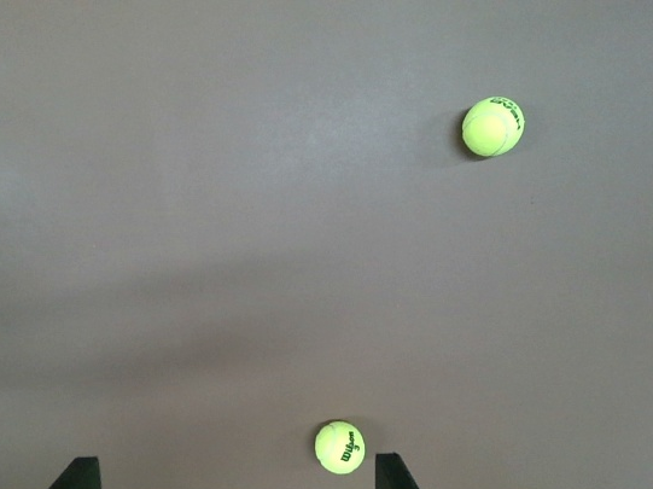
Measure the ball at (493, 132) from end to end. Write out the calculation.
Physical size ≈ 6.4 cm
Edge pixels: (493, 97), (493, 155)
Size in the image = 155 - 97 = 58 px
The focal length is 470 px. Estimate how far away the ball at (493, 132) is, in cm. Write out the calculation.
Distance = focal length * physical size / size in the image = 470 * 6.4 / 58 = 51.9 cm
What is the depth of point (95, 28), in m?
0.56
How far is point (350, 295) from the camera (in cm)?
62.5
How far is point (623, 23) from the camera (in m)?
0.55
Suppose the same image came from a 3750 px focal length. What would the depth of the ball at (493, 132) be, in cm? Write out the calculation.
Distance = focal length * physical size / size in the image = 3750 * 6.4 / 58 = 413.8 cm
